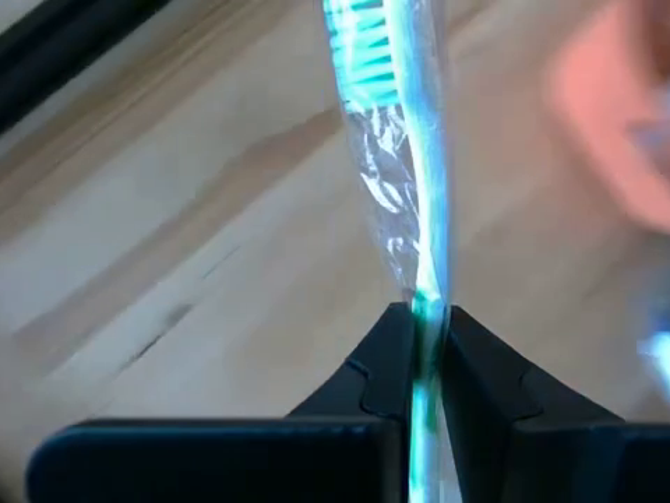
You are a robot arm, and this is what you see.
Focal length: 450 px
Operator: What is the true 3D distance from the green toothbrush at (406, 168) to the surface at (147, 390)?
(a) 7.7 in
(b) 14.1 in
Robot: a
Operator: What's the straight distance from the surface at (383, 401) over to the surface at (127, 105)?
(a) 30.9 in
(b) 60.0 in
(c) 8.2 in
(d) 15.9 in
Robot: c
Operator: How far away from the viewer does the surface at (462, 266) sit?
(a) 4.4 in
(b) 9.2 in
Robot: b
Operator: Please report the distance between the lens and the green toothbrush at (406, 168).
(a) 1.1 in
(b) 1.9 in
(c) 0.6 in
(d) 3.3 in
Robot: d
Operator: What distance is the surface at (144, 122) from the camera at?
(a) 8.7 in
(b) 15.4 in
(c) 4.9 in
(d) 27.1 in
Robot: a
